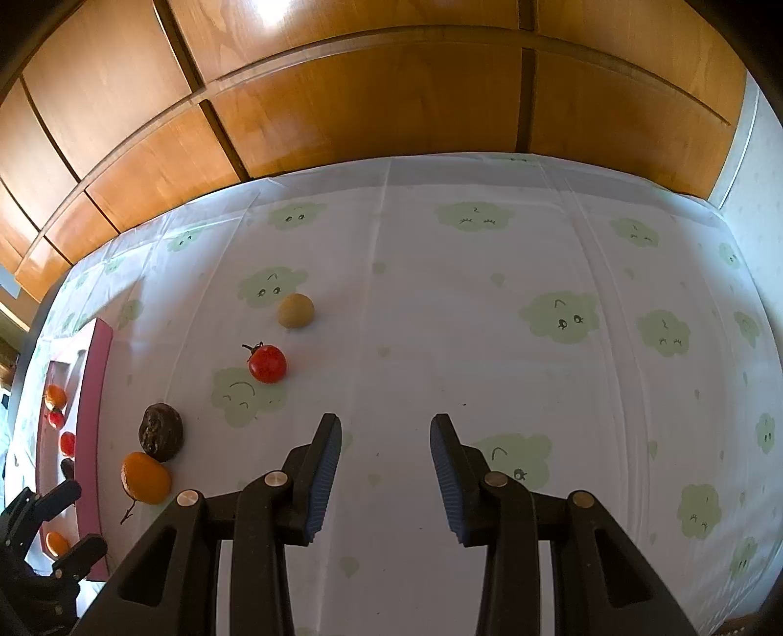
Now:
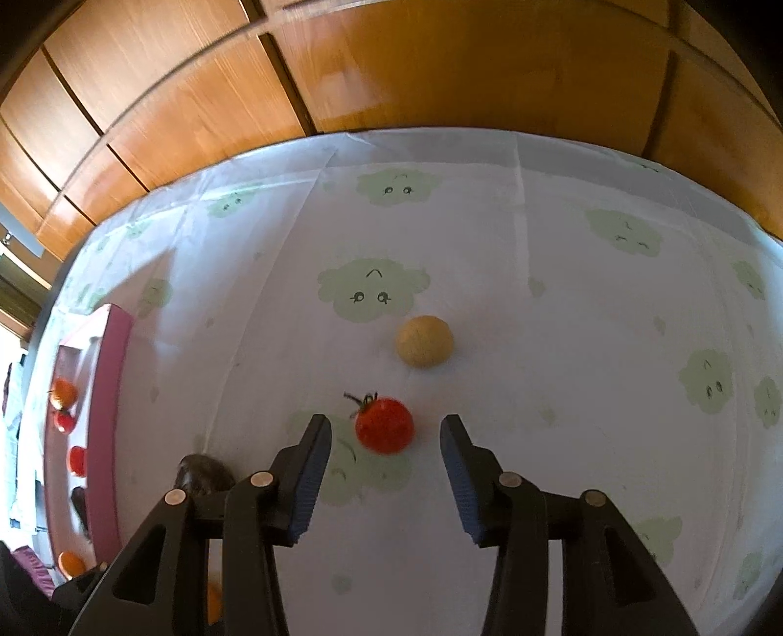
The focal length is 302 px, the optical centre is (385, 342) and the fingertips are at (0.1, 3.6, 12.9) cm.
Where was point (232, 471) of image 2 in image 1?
[179, 413]
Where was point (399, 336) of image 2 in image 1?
[278, 309]
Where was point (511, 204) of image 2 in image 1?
[372, 214]
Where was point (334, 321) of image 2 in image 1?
[246, 309]
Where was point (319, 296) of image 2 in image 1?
[238, 296]
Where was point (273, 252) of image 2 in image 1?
[211, 272]
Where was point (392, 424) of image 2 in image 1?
[271, 362]
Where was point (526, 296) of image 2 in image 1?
[371, 275]
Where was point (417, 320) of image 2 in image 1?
[287, 297]
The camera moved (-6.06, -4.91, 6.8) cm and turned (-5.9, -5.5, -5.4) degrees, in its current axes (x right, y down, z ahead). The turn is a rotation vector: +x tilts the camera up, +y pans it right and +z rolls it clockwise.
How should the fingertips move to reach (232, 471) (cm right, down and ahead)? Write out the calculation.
Same point in image 1: (179, 413)
Lens distortion: large, but it has little effect on this depth
With the camera's turn undone = (179, 413) rotated by (5.9, 5.5, 5.4) degrees = (218, 361)
Shift in y = 361 − 471 = -110 px
Pixels from centre = 361 − 342 = 19 px
Depth = (focal length × move down − pixels from centre × move ahead) / shift = (302 × (-4.91) − 19 × 6.8) / (-110) = (-1482.82 − 129.2) / (-110) = -1612.02 / (-110) = 14.7 cm
Right of the camera ≈ -8.9 cm
Down from the camera ≈ 7.5 cm
From the fingertips = (right, down, depth) − fingertips = (-8.9, 7.5, 14.7) − (0.1, 3.6, 12.9) = (-9.0, 3.9, 1.8) cm
Would closing now pinch that exact spot? no
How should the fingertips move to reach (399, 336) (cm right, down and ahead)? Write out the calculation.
Same point in image 1: (278, 309)
Lens distortion: too large to triangulate
Estimated depth ≈ 14.3 cm
Right of the camera = (x − centre x) × depth / focal length = (399 − 385) × 14.3 / 302 = 0.7 cm
Down from the camera = (y − centre y) × depth / focal length = (336 − 342) × 14.3 / 302 = -0.3 cm
From the fingertips = (right, down, depth) − fingertips = (0.7, -0.3, 14.3) − (0.1, 3.6, 12.9) = (0.6, -3.9, 1.4) cm
Would closing now pinch that exact spot? no
